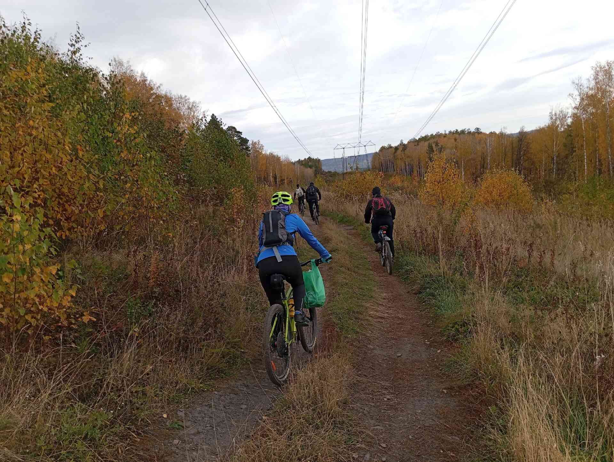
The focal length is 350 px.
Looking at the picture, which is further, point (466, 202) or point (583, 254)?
point (466, 202)

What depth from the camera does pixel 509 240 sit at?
27.7ft

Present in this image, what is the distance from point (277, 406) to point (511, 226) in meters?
10.3

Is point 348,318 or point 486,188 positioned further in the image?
point 486,188

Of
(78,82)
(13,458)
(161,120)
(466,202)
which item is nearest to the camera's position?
(13,458)

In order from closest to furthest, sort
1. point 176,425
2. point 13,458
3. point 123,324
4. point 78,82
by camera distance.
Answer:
1. point 13,458
2. point 176,425
3. point 123,324
4. point 78,82

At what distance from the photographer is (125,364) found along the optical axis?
11.2 feet

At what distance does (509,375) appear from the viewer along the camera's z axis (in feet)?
11.2

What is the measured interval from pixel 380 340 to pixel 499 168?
1743cm

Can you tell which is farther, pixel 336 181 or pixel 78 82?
pixel 336 181

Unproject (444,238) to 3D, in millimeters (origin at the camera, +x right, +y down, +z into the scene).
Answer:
(3754, 201, 9477)

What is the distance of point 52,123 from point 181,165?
6457 millimetres

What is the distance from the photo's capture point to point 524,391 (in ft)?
10.4

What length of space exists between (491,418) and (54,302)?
4030 millimetres

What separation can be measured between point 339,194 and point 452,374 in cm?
2326

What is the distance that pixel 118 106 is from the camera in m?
6.29

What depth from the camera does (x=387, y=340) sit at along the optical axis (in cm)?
543

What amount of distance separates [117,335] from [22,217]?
1.71 m

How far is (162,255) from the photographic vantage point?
526 cm

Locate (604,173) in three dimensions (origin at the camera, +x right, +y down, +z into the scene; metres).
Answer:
(35.41, -6.84, 41.31)

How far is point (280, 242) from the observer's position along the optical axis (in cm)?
405

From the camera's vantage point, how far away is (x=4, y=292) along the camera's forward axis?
2.90 meters

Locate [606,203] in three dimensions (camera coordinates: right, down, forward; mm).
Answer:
(10318, -936, 11961)
